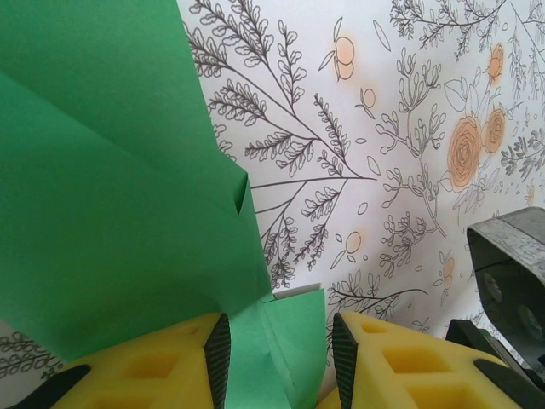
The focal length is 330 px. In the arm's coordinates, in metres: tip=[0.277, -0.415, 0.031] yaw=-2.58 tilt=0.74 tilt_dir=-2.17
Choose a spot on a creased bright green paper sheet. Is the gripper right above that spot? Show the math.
Creased bright green paper sheet: pixel (129, 234)
Where the gripper would land: (255, 310)
Gap right in the picture ≈ -0.036 m
Gap up in the picture ≈ 0.032 m
Picture right, in the arm's axes = (cos(yaw), sin(yaw)) = (cos(-2.58), sin(-2.58)) = (-0.846, -0.533)
Picture up, in the arm's axes = (-sin(yaw), cos(yaw)) = (0.533, -0.846)
Move = gap right × picture right + gap up × picture up = -0.036 × (-0.846, -0.533) + 0.032 × (0.533, -0.846) = (0.048, -0.008) m
Goal = tip + move = (0.277, -0.415) + (0.048, -0.008) = (0.325, -0.423) m
Distance to move = √(0.048² + (-0.008)²) = 0.049 m
Lined up (within 0.02 m)? 0.049 ≥ 0.02, so no
